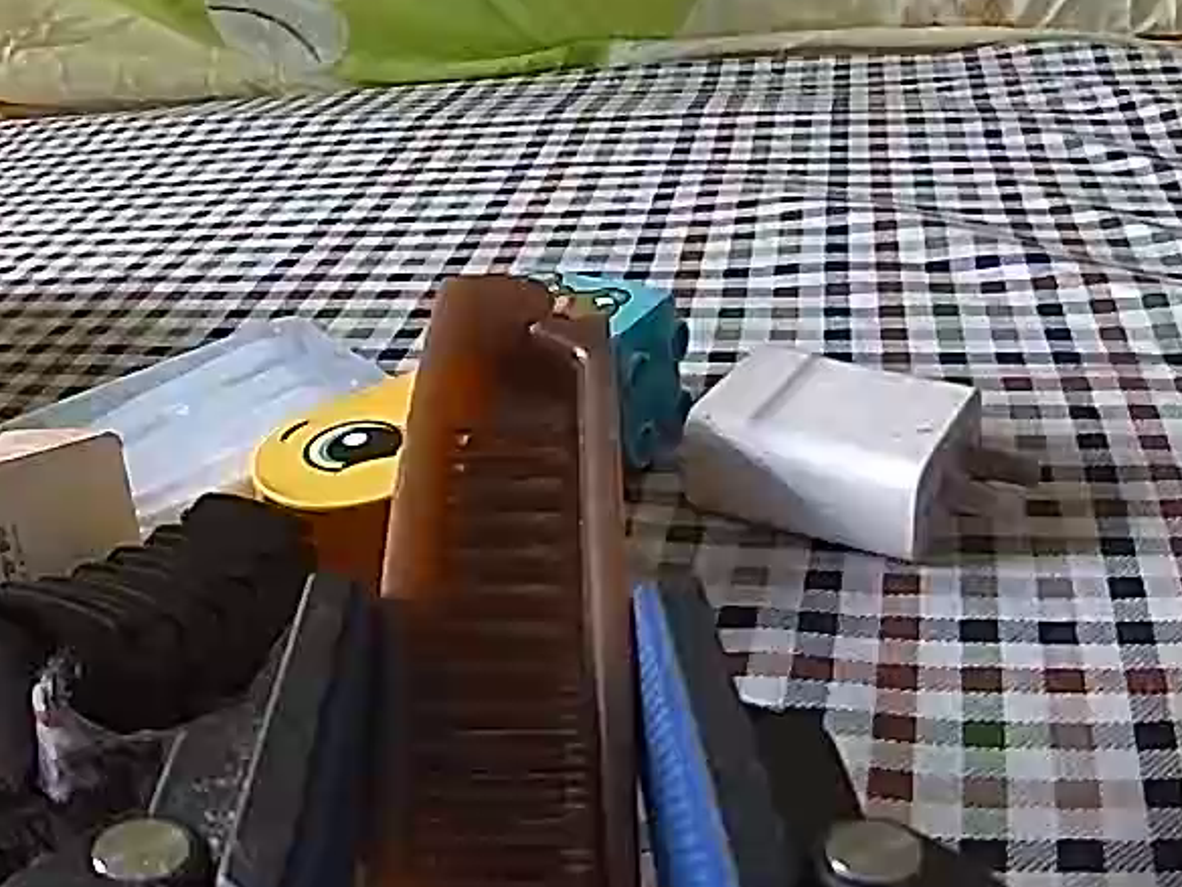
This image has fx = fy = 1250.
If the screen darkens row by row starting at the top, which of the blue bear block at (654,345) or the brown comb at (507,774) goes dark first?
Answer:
the blue bear block
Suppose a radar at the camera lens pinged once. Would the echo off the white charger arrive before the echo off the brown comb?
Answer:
no
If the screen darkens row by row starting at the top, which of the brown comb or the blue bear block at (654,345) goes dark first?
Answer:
the blue bear block
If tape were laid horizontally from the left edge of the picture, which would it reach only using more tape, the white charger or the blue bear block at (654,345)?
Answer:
the white charger
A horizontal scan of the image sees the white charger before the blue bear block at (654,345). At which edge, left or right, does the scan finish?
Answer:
left
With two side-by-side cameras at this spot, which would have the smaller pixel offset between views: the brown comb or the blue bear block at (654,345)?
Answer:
the blue bear block
